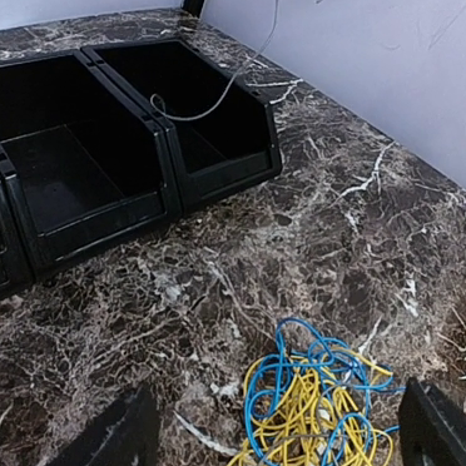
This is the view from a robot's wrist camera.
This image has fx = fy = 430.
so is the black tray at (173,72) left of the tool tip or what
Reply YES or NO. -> YES
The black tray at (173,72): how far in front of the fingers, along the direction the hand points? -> 38.4 centimetres
